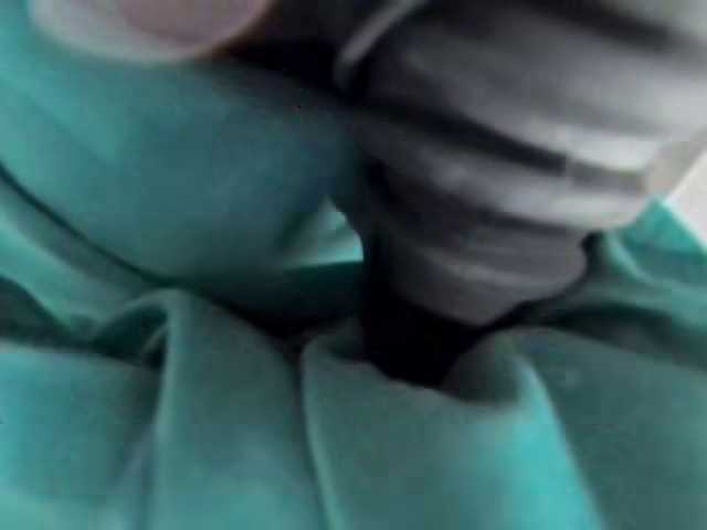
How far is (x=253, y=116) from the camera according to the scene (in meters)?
0.08

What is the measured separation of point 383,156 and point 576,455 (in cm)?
6.1

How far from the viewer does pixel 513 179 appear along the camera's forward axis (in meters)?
0.06

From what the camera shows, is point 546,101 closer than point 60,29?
Yes

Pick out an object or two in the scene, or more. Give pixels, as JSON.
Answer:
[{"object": "teal cloth", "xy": [167, 364]}]

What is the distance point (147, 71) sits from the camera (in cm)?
7.9

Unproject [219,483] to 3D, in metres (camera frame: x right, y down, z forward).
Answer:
(-0.018, 0.026, 0.042)

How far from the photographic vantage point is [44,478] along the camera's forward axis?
0.04m

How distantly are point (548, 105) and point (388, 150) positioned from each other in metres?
0.03

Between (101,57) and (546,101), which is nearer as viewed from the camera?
(546,101)

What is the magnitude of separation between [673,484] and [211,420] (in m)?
0.09

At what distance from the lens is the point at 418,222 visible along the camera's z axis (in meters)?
0.07

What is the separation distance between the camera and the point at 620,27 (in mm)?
46

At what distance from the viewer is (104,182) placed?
0.08 m

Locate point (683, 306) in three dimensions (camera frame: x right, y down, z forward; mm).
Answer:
(68, 6, 70)

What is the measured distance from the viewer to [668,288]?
0.07 metres

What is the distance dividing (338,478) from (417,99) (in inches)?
2.40

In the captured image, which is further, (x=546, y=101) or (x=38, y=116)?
(x=38, y=116)
